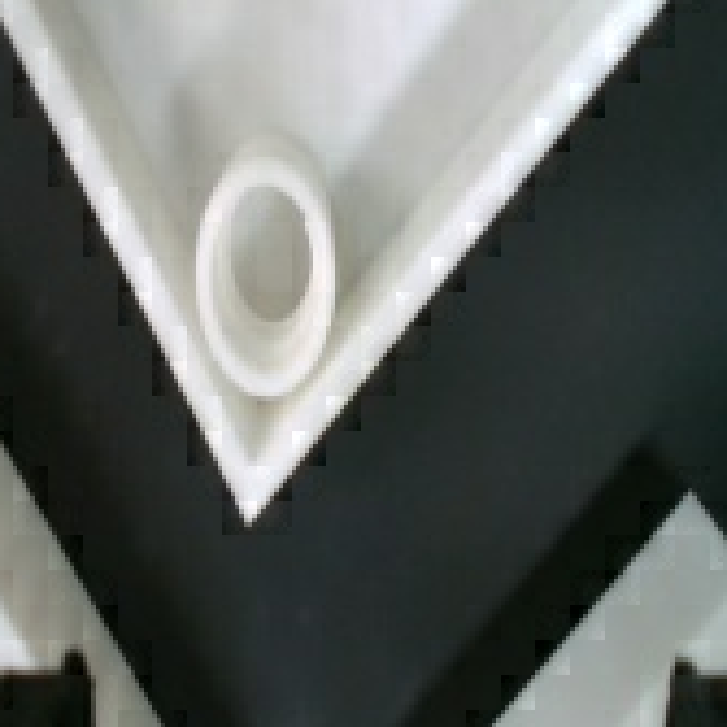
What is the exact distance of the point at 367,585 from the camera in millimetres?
202

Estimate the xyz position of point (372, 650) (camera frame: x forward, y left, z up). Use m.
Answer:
(0.205, -0.003, -0.048)

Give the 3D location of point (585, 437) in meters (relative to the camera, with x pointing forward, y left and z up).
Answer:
(0.199, -0.063, -0.012)

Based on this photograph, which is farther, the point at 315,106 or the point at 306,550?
the point at 306,550

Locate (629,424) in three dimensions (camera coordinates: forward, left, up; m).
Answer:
(0.200, -0.075, -0.010)

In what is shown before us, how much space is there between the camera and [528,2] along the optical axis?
17.2cm

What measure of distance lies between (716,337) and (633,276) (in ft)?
0.088

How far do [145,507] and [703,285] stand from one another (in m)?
0.158

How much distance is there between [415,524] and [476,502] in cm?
1.8

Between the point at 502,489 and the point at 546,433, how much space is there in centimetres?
1.5

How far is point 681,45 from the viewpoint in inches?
7.20

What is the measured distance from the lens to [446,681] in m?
0.207

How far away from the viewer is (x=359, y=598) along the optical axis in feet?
0.665

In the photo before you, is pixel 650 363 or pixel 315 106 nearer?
pixel 315 106

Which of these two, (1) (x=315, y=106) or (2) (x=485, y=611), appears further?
(2) (x=485, y=611)

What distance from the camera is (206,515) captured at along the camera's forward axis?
0.632 feet

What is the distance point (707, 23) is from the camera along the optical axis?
0.182 metres

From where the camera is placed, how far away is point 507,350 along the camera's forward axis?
193 millimetres

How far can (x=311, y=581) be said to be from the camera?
0.657 feet

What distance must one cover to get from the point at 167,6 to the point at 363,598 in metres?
0.107

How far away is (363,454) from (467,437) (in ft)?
0.098
